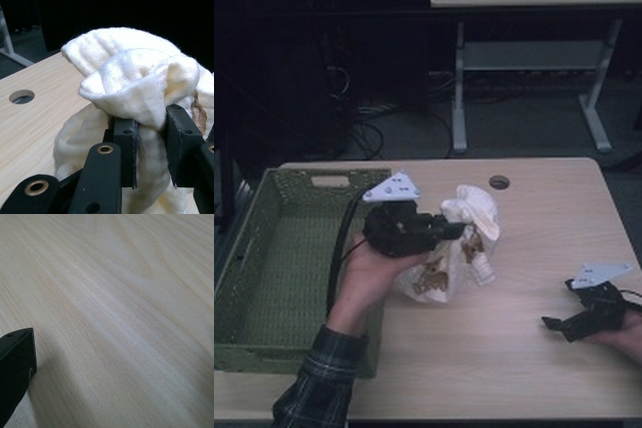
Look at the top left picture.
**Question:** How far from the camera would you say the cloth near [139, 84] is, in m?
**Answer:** 0.084

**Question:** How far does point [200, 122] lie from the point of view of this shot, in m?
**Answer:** 0.112

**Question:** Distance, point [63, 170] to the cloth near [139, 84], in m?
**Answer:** 0.062

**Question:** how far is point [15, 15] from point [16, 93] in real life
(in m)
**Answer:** 1.840

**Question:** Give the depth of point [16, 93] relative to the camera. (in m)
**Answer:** 0.452

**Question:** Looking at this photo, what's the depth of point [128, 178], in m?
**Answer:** 0.080

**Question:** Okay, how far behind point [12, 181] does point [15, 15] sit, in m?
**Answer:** 1.648

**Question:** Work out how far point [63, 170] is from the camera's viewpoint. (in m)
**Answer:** 0.106

